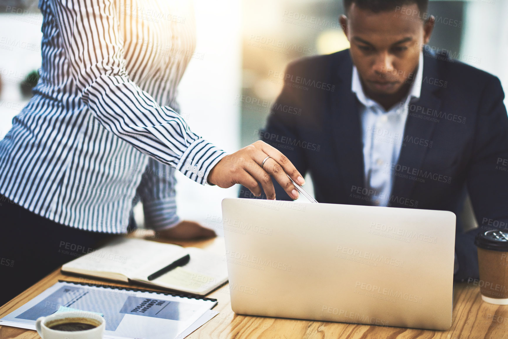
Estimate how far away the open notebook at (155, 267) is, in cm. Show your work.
Opposite edges: (82, 255), (227, 279)
Real size across the line of sight ≈ 24.1 cm
Size in pixels = √((227 − 82)² + (279 − 255)²) = 147 px
Focal length ≈ 1070 px
Distance = focal length × real size / size in pixels = 1070 × 24.1 / 147 = 175.4 cm
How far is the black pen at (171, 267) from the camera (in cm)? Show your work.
Opposite edges: (148, 280), (190, 257)
Real size across the line of sight ≈ 7.8 cm
Size in pixels = √((190 − 148)² + (280 − 257)²) = 48 px
Distance = focal length × real size / size in pixels = 1070 × 7.8 / 48 = 173.9 cm
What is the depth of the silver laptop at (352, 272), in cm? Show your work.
Opposite edges: (225, 257), (452, 270)
Real size across the line of sight ≈ 32.4 cm
Size in pixels = √((452 − 225)² + (270 − 257)²) = 227 px
Distance = focal length × real size / size in pixels = 1070 × 32.4 / 227 = 152.7 cm
